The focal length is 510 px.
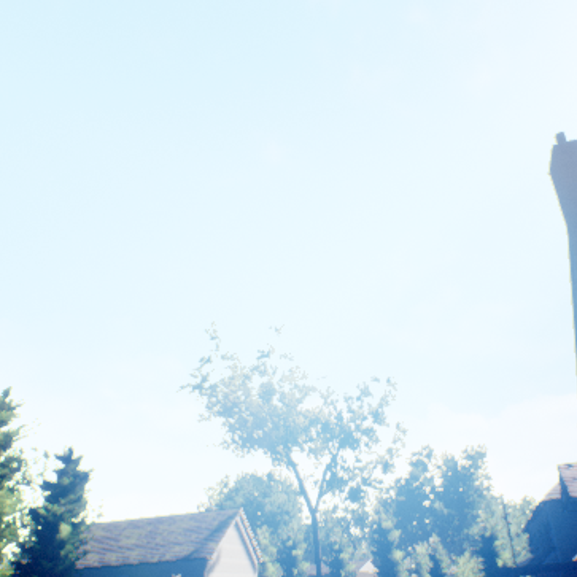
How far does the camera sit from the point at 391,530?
175ft

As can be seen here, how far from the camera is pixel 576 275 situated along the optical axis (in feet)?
40.3

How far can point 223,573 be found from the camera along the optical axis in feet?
138

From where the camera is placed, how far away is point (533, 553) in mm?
40711

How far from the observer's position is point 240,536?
46.3 meters

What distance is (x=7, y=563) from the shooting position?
227 feet

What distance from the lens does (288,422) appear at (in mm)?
41115

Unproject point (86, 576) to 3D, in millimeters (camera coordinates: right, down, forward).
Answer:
(-16899, 24674, 43105)

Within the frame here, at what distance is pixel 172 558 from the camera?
1611 inches

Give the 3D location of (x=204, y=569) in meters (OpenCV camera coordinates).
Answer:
(-6.59, 22.76, 39.75)

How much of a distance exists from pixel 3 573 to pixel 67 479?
23.5 ft

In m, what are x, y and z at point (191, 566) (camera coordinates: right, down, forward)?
(-7.67, 22.72, 40.25)

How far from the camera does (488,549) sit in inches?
1909
